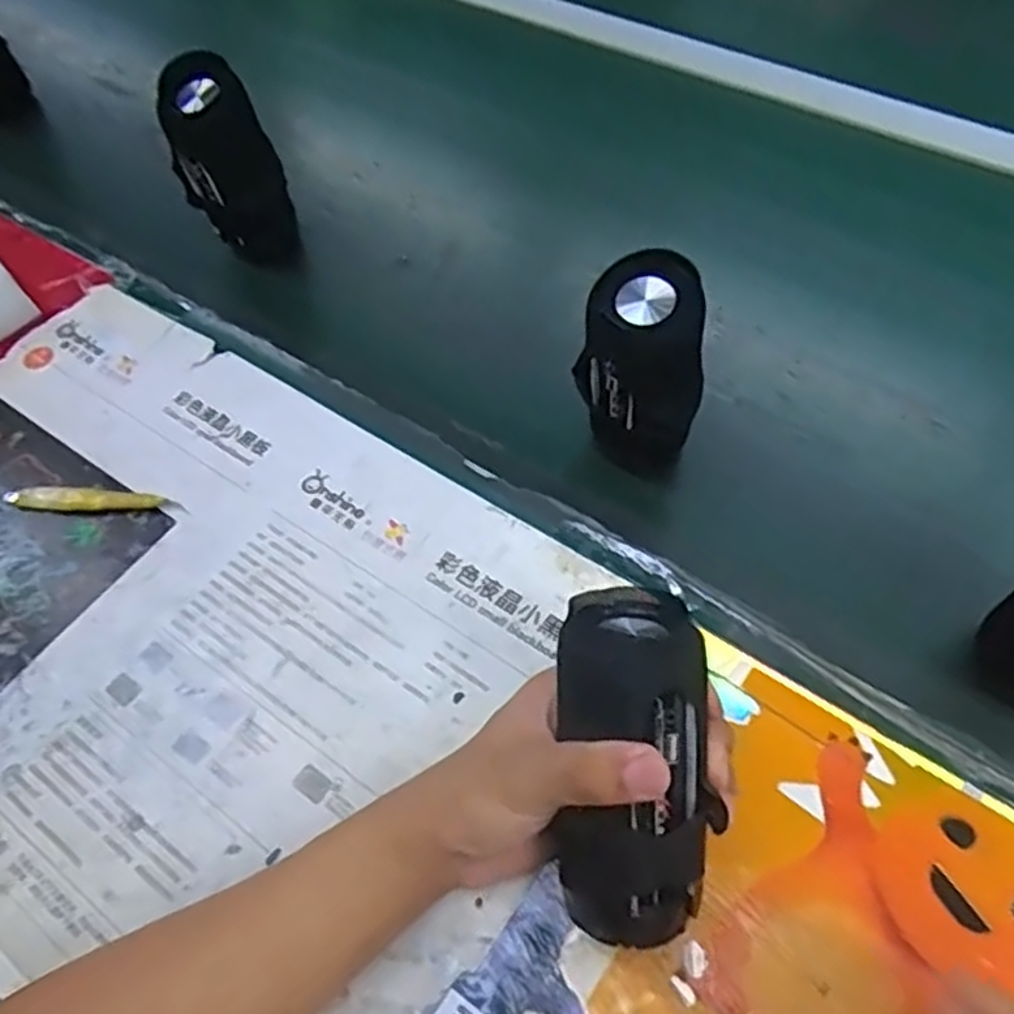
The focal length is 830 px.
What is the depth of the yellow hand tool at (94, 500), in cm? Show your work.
Edges: (3, 500), (180, 504)
True span parallel to the image plane: about 11.9 cm
Apparent span = sqrt((180 - 3)^2 + (504 - 500)^2) = 177 px
Distance = focal length * true span / apparent span = 830 * 11.9 / 177 = 55.8 cm
